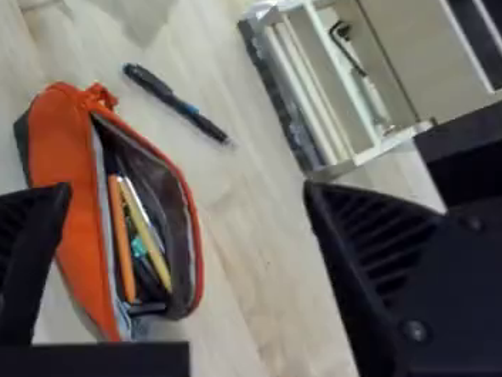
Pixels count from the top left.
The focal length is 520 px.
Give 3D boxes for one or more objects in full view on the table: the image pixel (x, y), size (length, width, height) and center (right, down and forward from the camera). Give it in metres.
- orange pencil case: [73, 135], [0.212, 0.095, 0.105], [-0.120, 0.016, 0.424] m

